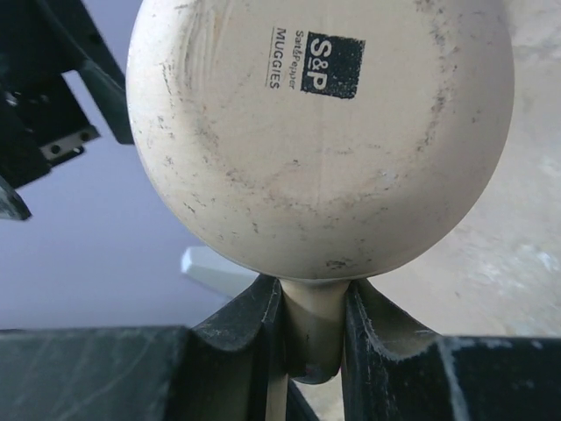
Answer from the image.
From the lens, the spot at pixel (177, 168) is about 8.3 cm away.
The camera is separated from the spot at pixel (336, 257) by 8.4 cm.
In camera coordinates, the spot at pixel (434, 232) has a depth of 8.5 cm.
